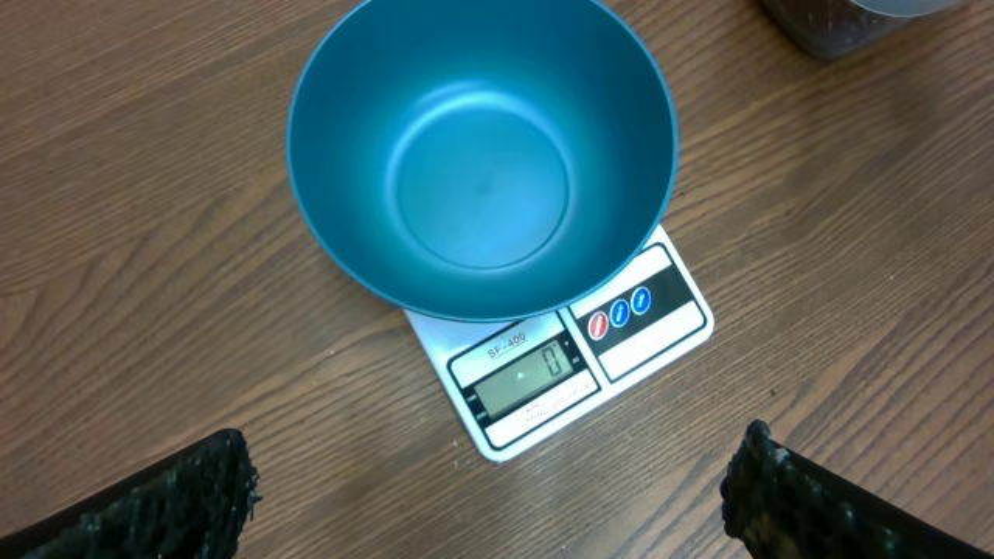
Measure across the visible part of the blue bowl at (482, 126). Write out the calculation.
Physical span ≈ 16.6 cm
Opposite edges: (288, 160), (676, 160)
Span in the image = 676 − 288 = 388 px
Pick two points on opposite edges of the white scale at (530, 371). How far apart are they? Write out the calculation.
Physical span ≈ 15.1 cm
Opposite edges: (448, 391), (684, 266)
Span in the image = √((684 − 448)² + (391 − 266)²) = 267 px
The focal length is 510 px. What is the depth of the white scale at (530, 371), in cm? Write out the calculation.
Depth = focal length × physical span ÷ span in the image = 510 × 15.1 ÷ 267 = 28.8 cm
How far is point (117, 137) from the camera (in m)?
0.32
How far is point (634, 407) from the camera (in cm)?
29.0
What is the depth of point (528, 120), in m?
0.29
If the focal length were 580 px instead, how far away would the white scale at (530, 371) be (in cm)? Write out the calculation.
Depth = focal length × physical span ÷ span in the image = 580 × 15.1 ÷ 267 = 32.8 cm
